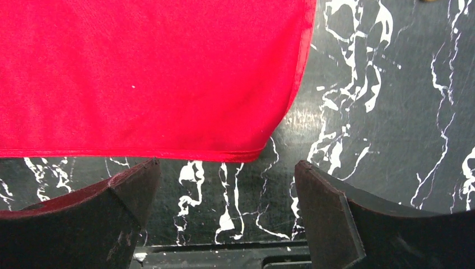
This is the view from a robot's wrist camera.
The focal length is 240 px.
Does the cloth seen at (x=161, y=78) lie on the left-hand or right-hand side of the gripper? Looks like left.
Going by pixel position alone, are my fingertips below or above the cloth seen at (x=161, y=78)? The fingertips appear below the cloth seen at (x=161, y=78) in the picture.
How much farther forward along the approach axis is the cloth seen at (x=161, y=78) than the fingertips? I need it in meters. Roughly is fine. 0.08 meters or so.
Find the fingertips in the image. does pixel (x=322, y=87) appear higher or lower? In the image, pixel (x=322, y=87) appears higher than the fingertips.
